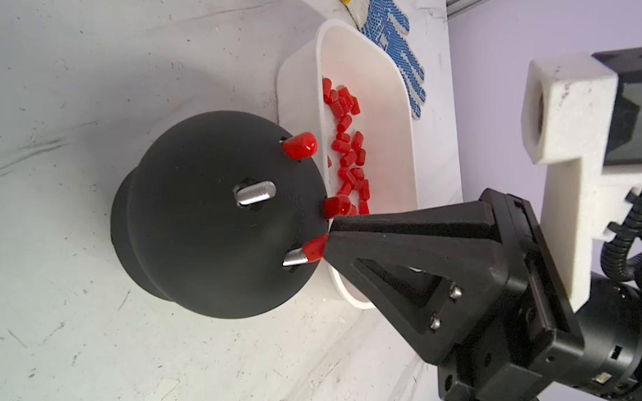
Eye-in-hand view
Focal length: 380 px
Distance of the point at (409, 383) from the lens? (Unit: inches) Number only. 19.2
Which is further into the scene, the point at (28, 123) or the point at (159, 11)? point at (159, 11)
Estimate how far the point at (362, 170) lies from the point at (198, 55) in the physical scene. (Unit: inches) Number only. 8.4
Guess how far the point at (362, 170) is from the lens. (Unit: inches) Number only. 18.1
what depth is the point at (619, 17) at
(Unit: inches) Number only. 25.4
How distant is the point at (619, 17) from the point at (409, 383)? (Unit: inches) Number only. 25.7
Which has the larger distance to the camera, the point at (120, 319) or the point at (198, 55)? point at (198, 55)
